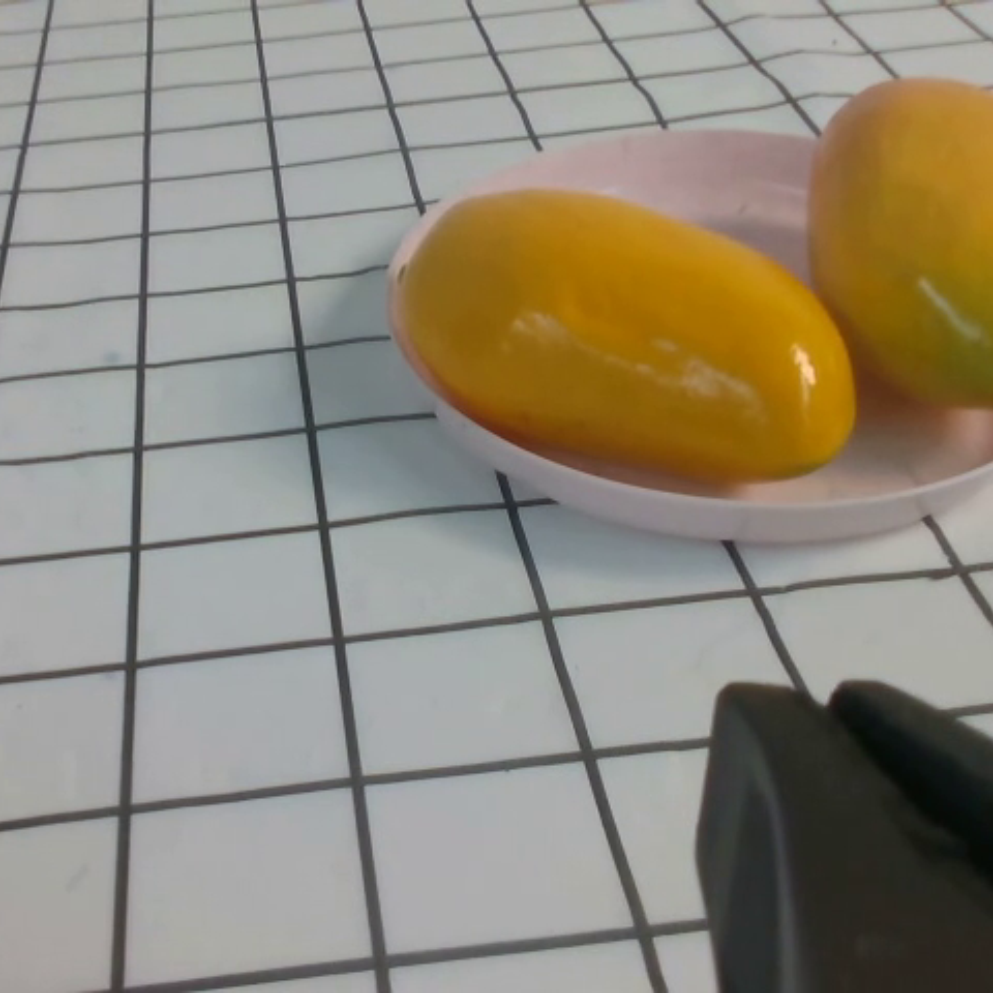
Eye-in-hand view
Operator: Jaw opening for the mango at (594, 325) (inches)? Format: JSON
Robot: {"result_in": 2.5}
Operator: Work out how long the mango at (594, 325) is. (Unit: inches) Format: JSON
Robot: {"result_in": 4.5}
